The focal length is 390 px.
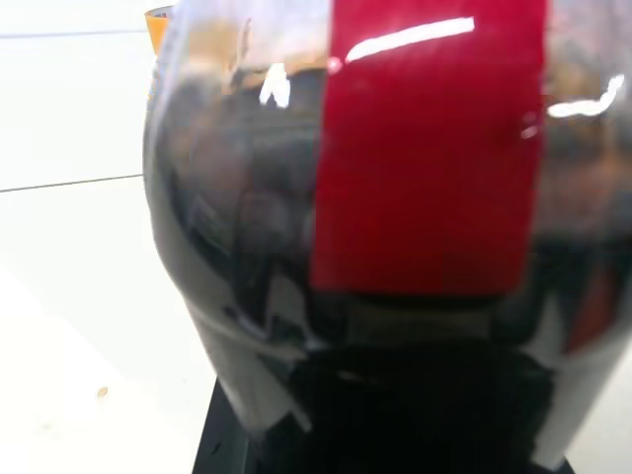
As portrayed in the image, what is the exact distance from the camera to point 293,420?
0.081 meters

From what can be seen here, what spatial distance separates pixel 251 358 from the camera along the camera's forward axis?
3.83 inches

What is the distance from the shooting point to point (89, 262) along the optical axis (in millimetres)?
183

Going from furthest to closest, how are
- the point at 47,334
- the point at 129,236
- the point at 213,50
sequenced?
1. the point at 129,236
2. the point at 47,334
3. the point at 213,50

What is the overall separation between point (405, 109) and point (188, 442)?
0.118 metres

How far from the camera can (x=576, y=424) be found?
0.501 feet

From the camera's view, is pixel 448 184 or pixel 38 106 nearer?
pixel 448 184

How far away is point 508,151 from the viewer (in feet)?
0.282

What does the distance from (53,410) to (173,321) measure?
4.9 centimetres

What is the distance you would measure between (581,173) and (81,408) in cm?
16.5

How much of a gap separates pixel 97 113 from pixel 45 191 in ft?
0.390

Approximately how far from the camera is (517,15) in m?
0.081

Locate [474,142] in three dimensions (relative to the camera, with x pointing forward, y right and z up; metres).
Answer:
(0.085, 0.035, 0.022)

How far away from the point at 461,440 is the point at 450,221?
0.046 m

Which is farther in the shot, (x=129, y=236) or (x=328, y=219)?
(x=129, y=236)

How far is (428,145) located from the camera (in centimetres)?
8.6

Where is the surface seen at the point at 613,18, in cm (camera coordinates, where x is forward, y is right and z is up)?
(8.1, 6.3, 4.7)

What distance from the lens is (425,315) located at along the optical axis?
8.9cm

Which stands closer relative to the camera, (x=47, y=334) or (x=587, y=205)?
(x=587, y=205)

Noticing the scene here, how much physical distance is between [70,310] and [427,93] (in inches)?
6.39

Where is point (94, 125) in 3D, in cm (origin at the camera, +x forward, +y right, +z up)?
(29.7, -17.1, 9.0)

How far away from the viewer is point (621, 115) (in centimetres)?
8.2

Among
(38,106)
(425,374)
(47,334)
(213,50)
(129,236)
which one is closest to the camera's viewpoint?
(425,374)
